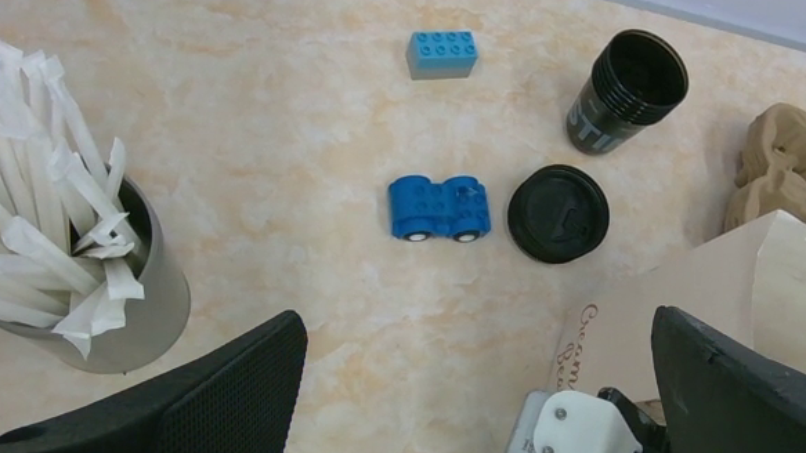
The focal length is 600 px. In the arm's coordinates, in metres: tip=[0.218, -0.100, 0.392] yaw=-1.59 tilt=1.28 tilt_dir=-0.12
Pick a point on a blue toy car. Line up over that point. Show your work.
Blue toy car: at (441, 210)
Spot straight below the gripper: (331, 439)
Error right in the image ~ 0.076 m
Error up in the image ~ 0.198 m
Image right, in the arm's axes = (cos(yaw), sin(yaw)) = (cos(-1.59), sin(-1.59)) = (-0.019, -1.000)
Image up, in the arm's axes = (-sin(yaw), cos(yaw)) = (1.000, -0.019)
Move = error right * image right + error up * image up = 0.076 * (-0.019, -1.000) + 0.198 * (1.000, -0.019) = (0.197, -0.080) m
Goal = tip + move = (0.218, -0.100) + (0.197, -0.080) = (0.415, -0.180) m
Length of the move = sqrt(0.197**2 + (-0.080)**2) = 0.213 m
Lined up before moving (within 0.02 m)? 0.213 >= 0.02, so no
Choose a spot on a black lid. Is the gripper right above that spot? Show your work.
Black lid: at (560, 216)
Spot straight below the gripper: (331, 439)
Error right in the image ~ 0.194 m
Error up in the image ~ 0.210 m
Image right, in the arm's axes = (cos(yaw), sin(yaw)) = (cos(-1.59), sin(-1.59)) = (-0.019, -1.000)
Image up, in the arm's axes = (-sin(yaw), cos(yaw)) = (1.000, -0.019)
Move = error right * image right + error up * image up = 0.194 * (-0.019, -1.000) + 0.210 * (1.000, -0.019) = (0.206, -0.198) m
Goal = tip + move = (0.218, -0.100) + (0.206, -0.198) = (0.424, -0.298) m
Length of the move = sqrt(0.206**2 + (-0.198)**2) = 0.286 m
Lined up (within 0.02 m)? 0.286 >= 0.02, so no
